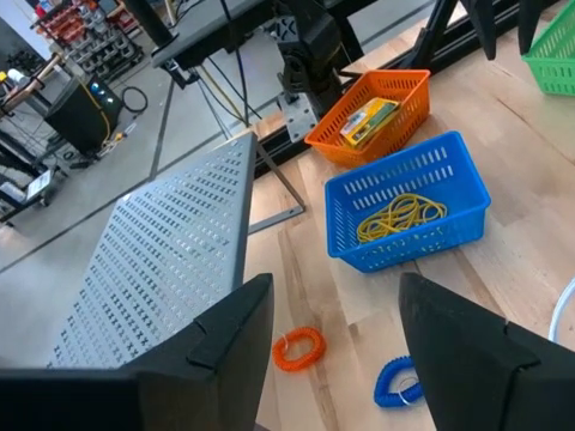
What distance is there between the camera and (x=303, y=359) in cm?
37.3

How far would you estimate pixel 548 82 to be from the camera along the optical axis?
1.359 ft

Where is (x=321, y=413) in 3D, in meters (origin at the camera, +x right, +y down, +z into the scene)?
(0.030, 0.175, 0.338)

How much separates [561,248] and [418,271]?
12.2cm

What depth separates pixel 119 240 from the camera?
44.8cm

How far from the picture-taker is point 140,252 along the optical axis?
40.5 cm

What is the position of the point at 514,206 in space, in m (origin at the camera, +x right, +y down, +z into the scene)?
(0.220, -0.009, 0.365)

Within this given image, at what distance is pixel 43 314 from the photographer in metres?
2.562

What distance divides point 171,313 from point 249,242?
0.782 feet

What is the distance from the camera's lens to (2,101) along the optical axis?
364.7 centimetres

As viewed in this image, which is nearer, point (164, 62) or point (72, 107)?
point (164, 62)

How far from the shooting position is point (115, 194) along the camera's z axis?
326.0 cm

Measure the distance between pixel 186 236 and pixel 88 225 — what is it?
3.137 meters

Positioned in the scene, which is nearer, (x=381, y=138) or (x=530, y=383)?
(x=530, y=383)

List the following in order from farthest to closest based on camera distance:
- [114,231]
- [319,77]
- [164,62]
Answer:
[164,62]
[319,77]
[114,231]

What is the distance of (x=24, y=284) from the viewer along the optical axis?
304.0 cm

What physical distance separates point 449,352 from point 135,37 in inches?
248.74

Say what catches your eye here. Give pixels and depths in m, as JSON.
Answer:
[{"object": "yellow printed box", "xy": [367, 116], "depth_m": 0.505}]
